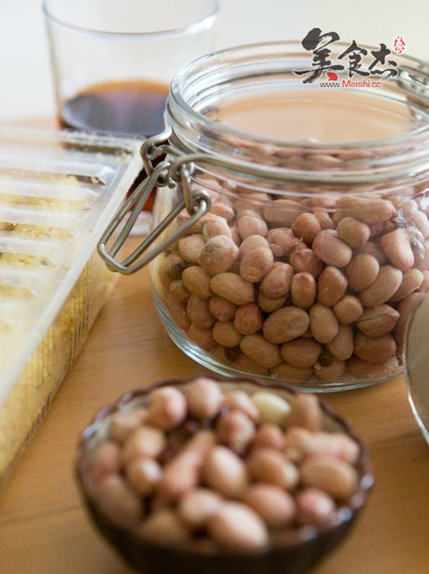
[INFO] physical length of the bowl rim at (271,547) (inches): 3.2
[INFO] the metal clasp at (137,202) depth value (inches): 17.6
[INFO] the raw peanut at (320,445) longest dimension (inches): 0.8
